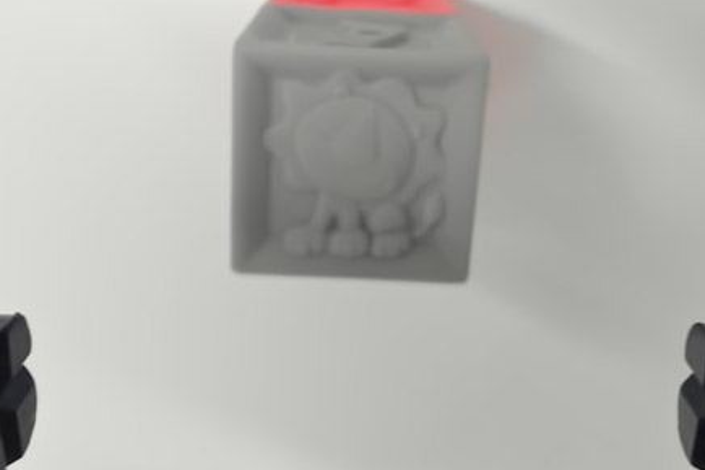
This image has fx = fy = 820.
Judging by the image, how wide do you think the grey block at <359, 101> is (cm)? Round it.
Best guess: 5 cm.
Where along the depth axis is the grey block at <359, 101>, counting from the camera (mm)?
177 mm or so.
